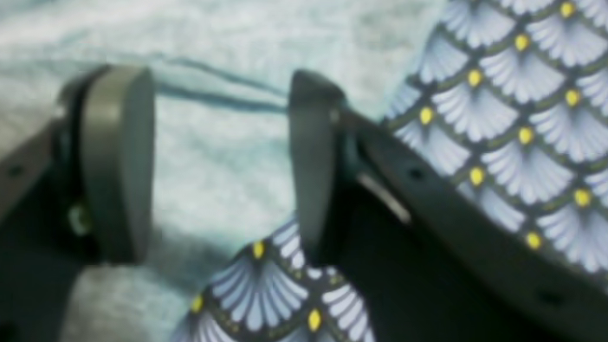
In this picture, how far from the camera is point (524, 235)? 0.19m
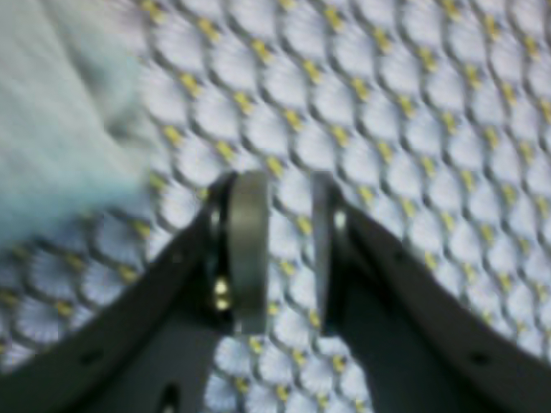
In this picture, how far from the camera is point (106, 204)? 0.20m
